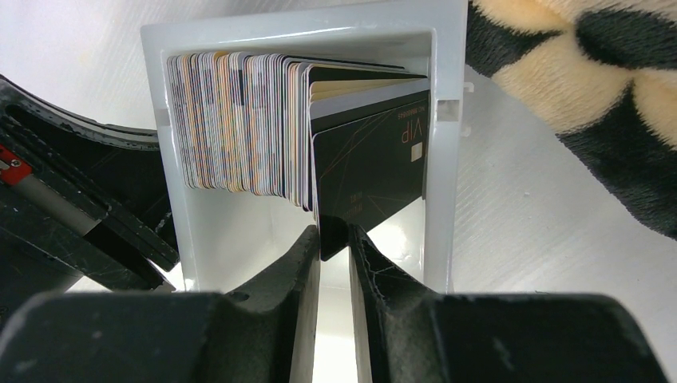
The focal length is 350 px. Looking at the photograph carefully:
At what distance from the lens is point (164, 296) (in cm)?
3.4

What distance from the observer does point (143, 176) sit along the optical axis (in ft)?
0.51

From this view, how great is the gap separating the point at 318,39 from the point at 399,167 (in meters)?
0.06

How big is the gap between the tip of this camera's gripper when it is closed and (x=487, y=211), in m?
0.10

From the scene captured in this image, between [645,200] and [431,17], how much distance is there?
4.00 inches

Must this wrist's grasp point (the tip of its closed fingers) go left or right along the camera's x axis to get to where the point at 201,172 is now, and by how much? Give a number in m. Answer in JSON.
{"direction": "left", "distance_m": 0.056}

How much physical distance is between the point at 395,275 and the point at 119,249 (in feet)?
0.40

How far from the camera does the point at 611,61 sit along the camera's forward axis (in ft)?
0.33

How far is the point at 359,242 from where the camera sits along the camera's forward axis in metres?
0.12

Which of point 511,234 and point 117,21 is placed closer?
point 511,234

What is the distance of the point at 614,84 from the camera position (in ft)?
0.34

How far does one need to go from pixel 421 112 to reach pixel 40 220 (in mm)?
152

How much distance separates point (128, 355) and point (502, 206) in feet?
0.64

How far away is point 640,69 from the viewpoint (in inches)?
3.89

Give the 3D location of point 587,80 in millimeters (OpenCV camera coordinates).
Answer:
(79, -35, 107)

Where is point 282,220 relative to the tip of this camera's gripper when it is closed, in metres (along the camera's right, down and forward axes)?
(-0.035, 0.002, 0.080)

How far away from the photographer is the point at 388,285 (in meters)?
0.08

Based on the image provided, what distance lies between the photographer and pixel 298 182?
0.13 metres

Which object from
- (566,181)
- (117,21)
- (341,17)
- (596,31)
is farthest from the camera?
(117,21)

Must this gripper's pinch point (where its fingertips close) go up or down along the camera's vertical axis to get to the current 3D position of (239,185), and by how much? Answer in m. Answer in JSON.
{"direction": "up", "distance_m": 0.020}

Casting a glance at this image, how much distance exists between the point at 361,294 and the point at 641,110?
0.341ft

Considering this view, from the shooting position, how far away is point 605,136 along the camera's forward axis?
0.12m

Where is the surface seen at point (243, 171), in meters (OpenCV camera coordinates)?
(-0.038, -0.009, 0.140)

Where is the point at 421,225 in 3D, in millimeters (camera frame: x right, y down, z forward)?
(50, 19, 205)

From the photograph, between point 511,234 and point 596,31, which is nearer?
point 596,31

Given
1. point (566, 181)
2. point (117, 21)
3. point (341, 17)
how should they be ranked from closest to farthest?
1. point (341, 17)
2. point (566, 181)
3. point (117, 21)

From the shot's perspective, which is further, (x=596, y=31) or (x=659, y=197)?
(x=659, y=197)
